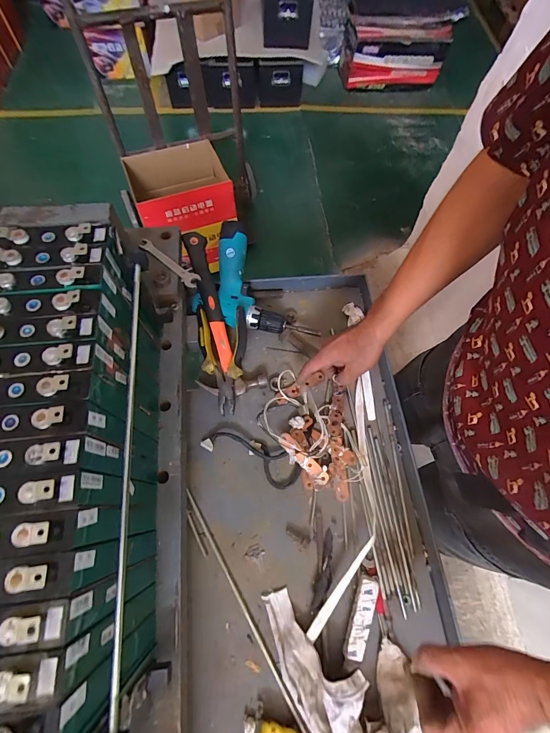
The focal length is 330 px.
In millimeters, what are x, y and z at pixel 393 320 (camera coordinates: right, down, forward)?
(168, -65, 472)

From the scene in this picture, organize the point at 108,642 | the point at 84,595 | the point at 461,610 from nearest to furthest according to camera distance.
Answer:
1. the point at 84,595
2. the point at 108,642
3. the point at 461,610

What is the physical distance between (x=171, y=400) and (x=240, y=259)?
305 mm

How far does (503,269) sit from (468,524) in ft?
1.321

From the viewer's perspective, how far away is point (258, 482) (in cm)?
57.3

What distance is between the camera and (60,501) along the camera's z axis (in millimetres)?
282

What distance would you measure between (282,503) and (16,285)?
474mm

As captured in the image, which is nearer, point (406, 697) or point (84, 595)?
point (84, 595)

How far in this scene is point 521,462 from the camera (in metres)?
0.276

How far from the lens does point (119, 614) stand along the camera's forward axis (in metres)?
0.322

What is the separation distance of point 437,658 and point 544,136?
0.502m

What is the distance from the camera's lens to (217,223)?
1.294 m

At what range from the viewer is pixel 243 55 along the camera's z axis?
1790 millimetres

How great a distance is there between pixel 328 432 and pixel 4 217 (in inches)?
21.38

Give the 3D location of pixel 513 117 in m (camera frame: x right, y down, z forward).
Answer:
(0.200, -0.209, 0.280)

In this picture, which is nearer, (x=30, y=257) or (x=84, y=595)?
(x=84, y=595)

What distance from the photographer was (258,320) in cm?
64.0

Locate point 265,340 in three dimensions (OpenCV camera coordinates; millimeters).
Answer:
(-19, -52, 673)

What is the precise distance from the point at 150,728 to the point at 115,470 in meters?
0.310

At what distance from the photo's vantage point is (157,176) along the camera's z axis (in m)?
1.298

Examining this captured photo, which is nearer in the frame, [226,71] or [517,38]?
[517,38]

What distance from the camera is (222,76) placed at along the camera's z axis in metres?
1.791

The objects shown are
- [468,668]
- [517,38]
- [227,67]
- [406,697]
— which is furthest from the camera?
[227,67]
